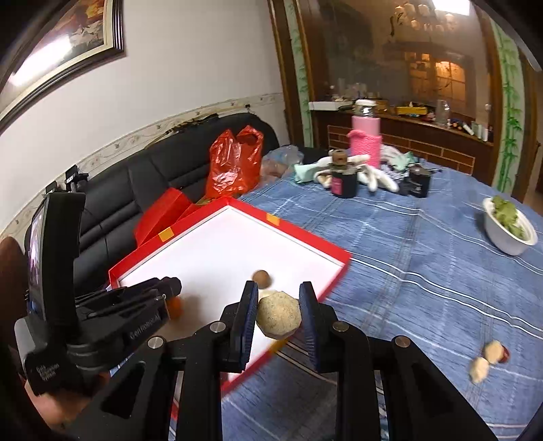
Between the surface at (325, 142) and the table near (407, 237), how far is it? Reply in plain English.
Somewhere around 128.7 centimeters.

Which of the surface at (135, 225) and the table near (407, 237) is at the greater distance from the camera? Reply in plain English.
My answer is the surface at (135, 225).

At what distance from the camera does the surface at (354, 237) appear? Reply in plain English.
The depth is 30.5 centimeters.

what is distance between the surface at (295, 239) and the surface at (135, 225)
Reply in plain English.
Approximately 95.9 centimeters.

